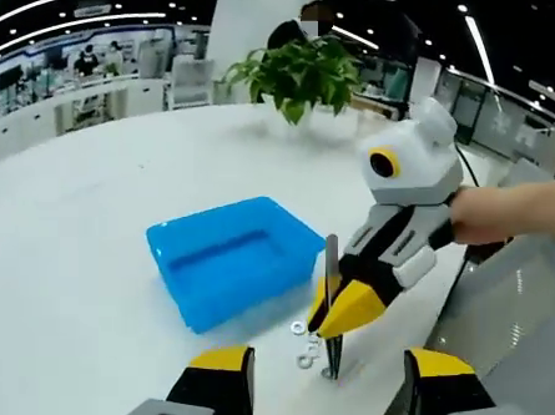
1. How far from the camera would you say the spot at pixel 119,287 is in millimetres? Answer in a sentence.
The camera is 254 mm from the spot at pixel 119,287.
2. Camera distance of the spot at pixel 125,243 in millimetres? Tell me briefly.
317 mm or so.
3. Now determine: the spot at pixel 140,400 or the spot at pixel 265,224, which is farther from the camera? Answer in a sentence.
The farther one is the spot at pixel 265,224.
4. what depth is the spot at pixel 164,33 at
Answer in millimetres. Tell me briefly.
3610 mm from the camera.
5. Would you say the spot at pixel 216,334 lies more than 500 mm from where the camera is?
No
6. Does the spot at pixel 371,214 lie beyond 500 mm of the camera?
No
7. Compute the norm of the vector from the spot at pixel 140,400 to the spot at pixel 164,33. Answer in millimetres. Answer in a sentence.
It comes to 5139 mm.
